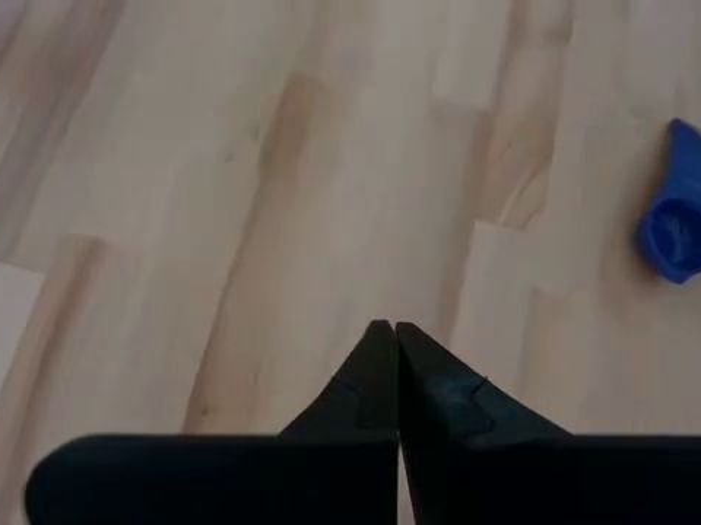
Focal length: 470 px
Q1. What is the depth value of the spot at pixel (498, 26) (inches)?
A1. Estimated at 13.4 inches.

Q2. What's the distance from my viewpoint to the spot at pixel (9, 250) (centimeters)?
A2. It's 25.6 centimeters away.

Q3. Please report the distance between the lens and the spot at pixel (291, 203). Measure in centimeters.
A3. I'd estimate 28.9 centimeters.

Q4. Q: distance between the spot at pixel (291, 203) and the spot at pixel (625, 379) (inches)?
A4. Roughly 9.6 inches in a straight line.

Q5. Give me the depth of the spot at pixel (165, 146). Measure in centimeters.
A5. I'd estimate 28.2 centimeters.

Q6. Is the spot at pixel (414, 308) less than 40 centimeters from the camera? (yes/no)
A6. Yes

